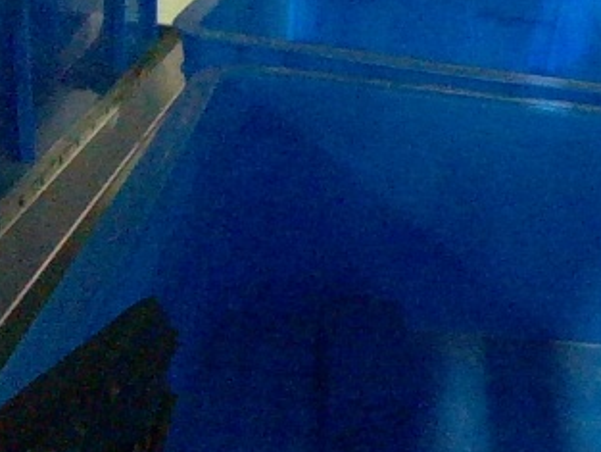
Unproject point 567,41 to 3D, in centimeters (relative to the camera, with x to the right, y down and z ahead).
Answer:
(26.9, -18.7, 74.7)

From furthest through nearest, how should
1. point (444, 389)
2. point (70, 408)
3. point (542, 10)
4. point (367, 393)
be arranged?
1. point (542, 10)
2. point (444, 389)
3. point (367, 393)
4. point (70, 408)

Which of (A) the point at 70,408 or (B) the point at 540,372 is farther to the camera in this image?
(B) the point at 540,372

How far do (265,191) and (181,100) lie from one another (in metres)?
0.082

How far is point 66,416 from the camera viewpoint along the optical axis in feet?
0.270

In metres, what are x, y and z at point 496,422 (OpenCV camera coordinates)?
(0.108, 0.108, 0.426)

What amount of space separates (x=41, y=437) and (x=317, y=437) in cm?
35.0

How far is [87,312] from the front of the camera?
0.808 ft

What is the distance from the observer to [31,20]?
58.4 cm

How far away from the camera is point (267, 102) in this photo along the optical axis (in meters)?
0.416

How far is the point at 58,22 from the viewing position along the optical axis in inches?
25.03

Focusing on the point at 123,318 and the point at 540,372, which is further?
the point at 540,372

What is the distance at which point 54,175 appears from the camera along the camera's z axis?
2.057 feet

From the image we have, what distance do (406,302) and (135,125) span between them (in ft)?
1.063

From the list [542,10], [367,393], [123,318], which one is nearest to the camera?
[123,318]

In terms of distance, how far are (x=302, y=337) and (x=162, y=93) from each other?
0.352 m

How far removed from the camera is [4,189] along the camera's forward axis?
0.599m

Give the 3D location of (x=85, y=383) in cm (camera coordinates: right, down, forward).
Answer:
(-2.1, 1.6, 8.7)

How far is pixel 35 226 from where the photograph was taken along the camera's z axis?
21.57 inches

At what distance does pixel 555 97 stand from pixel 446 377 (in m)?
0.175

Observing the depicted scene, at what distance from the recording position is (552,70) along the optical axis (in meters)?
0.803

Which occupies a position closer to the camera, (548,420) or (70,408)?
(70,408)

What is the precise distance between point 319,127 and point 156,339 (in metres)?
0.329
